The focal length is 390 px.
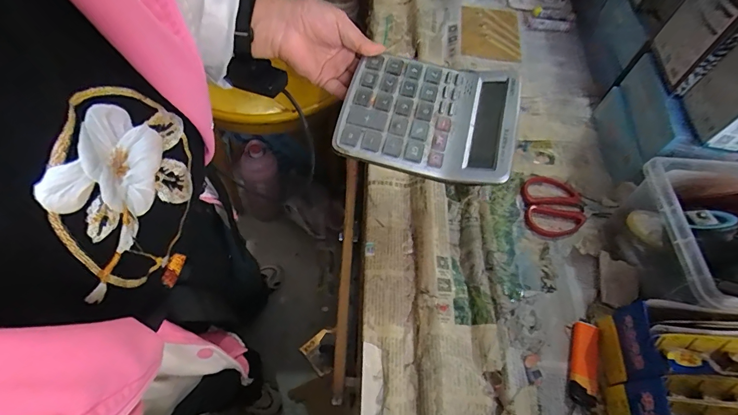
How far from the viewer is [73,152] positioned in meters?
0.196

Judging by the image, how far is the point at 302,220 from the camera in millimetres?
1370

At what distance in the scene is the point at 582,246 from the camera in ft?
1.564

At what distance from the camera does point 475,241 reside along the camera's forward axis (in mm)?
483

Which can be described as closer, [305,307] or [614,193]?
[614,193]

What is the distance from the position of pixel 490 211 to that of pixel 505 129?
15.8 cm

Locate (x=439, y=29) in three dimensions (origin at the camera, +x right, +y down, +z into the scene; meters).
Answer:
(0.125, -0.319, 0.705)

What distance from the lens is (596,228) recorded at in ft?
1.647

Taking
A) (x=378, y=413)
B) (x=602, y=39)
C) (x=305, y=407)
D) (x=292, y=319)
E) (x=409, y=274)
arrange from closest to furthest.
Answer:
(x=378, y=413) → (x=409, y=274) → (x=602, y=39) → (x=305, y=407) → (x=292, y=319)

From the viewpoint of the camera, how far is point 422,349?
1.402 feet

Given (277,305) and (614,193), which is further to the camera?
(277,305)

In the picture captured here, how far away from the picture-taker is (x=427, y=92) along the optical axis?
40.1cm

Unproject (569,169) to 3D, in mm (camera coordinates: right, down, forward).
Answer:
(278, -53, 547)

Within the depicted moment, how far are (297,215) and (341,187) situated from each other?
0.206m

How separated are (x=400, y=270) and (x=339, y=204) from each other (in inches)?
41.21

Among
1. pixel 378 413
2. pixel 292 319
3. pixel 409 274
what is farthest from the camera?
pixel 292 319

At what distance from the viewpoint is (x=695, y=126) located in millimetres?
454

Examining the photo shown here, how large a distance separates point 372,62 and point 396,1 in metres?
0.420

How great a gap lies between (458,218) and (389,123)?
0.189 m

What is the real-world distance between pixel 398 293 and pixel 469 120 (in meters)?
0.215

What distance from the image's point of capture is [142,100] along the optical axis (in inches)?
9.74

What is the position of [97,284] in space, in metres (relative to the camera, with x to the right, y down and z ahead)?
(-0.147, 0.042, 0.213)

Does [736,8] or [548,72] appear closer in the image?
[736,8]
